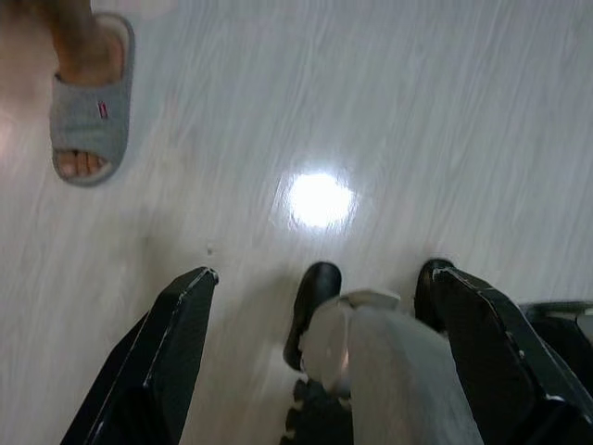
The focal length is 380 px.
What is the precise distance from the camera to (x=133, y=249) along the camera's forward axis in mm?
613

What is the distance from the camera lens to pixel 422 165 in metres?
0.663

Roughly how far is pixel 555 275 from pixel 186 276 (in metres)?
0.788

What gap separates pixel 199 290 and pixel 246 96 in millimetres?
561

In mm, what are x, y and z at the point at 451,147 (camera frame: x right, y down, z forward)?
(270, -130, 667)

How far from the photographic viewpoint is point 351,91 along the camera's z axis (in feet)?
2.046

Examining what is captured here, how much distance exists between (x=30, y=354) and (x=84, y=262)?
6.77 inches

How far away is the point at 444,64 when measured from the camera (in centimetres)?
63.8

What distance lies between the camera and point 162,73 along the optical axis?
60.1cm

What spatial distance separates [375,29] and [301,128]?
20.6cm

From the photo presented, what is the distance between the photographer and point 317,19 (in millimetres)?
617

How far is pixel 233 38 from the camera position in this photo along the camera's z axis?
0.605 m

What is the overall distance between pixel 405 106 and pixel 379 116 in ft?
0.155

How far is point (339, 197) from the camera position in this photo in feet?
2.124

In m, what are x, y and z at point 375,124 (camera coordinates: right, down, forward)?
(0.131, -0.166, 0.648)

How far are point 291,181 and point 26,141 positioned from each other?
417mm

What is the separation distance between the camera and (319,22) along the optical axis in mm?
617

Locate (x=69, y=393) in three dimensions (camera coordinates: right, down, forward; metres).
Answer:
(-0.378, 0.283, 0.617)
